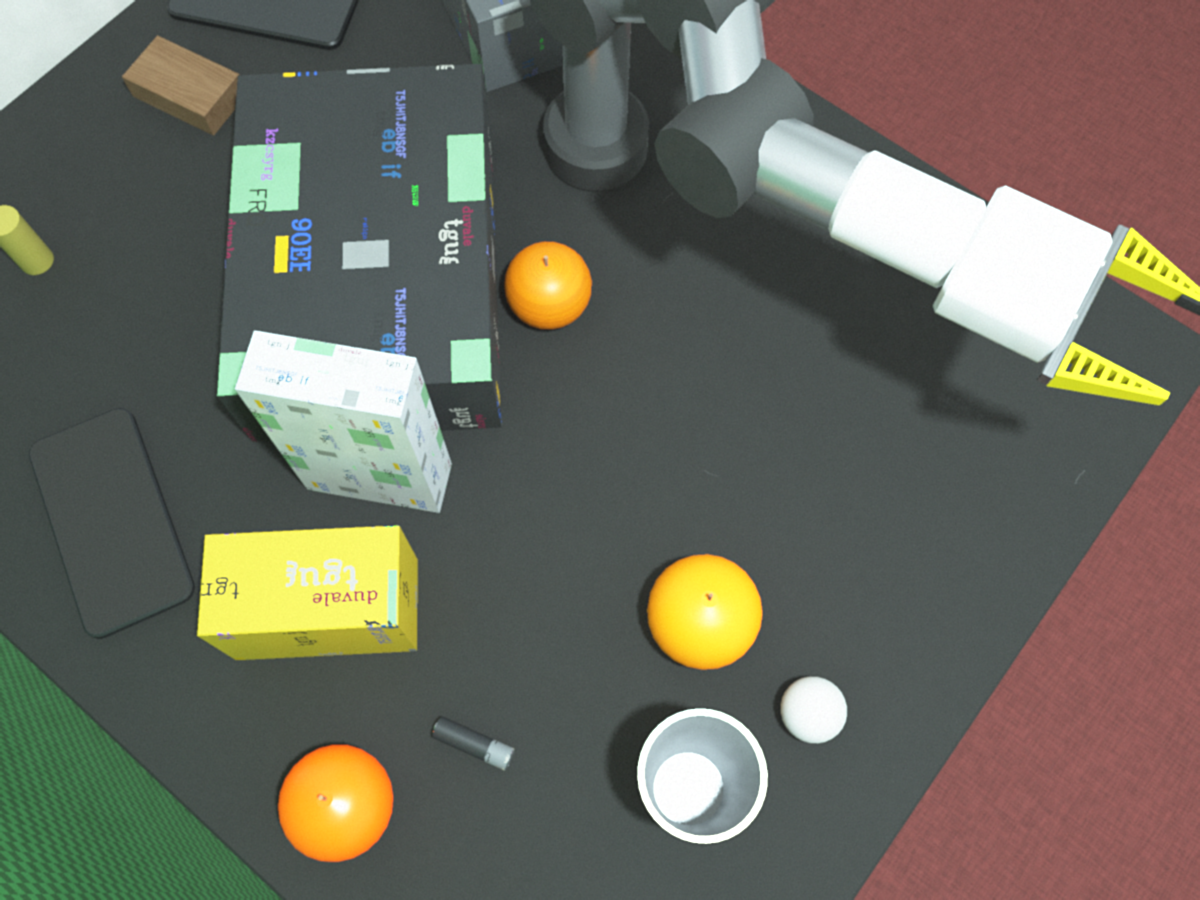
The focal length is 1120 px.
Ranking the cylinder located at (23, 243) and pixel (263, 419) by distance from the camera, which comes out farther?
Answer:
The cylinder located at (23, 243)
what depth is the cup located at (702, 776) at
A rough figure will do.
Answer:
~69 cm
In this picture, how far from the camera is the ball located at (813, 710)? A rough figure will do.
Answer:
~67 cm
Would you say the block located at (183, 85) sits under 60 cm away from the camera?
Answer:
Nope
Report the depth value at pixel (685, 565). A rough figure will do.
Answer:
~69 cm
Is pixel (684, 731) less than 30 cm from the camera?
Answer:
Nope
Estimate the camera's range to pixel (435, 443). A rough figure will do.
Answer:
~70 cm
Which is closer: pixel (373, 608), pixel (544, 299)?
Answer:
Pixel (373, 608)
